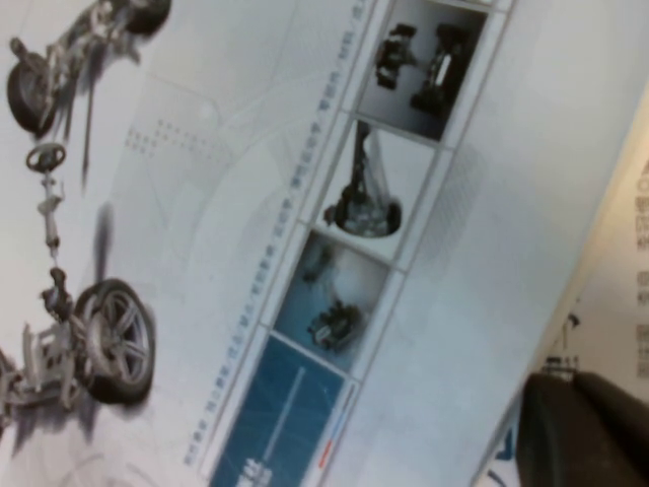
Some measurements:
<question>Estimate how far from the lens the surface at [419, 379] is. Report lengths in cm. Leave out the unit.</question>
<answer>12.8</answer>
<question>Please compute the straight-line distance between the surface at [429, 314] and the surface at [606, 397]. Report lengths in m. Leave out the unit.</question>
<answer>0.037</answer>
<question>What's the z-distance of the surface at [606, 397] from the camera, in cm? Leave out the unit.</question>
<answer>10.4</answer>
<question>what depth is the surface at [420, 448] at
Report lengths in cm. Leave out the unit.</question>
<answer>12.7</answer>
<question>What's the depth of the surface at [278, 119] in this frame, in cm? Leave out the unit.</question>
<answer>14.7</answer>
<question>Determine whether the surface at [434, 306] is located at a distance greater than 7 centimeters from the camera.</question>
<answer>Yes.</answer>
